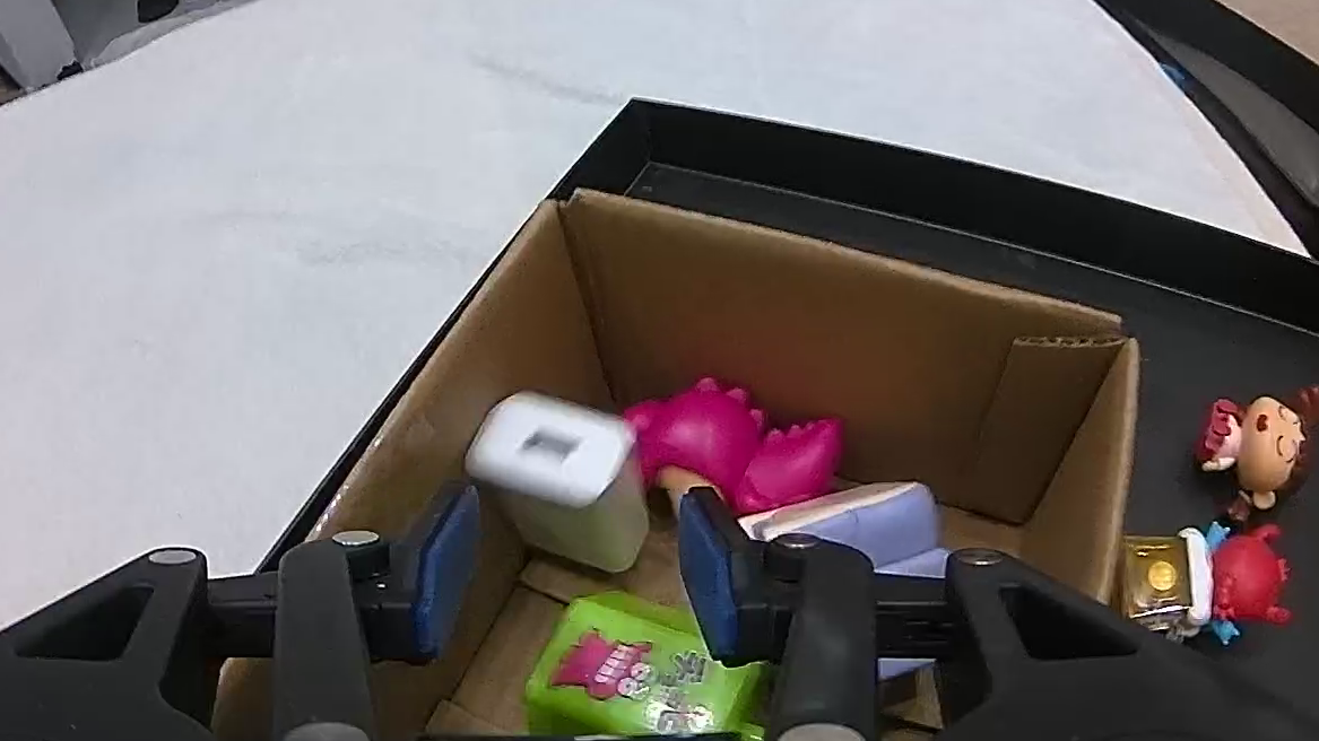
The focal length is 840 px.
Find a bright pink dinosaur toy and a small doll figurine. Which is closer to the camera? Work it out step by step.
Bright pink dinosaur toy: at (705, 429), depth ~ 22.7 cm
Small doll figurine: at (1264, 439), depth ~ 19.3 cm
Compare the depths: 19.3 < 22.7
Answer: small doll figurine
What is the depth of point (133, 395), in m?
0.348
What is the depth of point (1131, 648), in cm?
6.6
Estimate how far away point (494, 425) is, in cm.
21.3
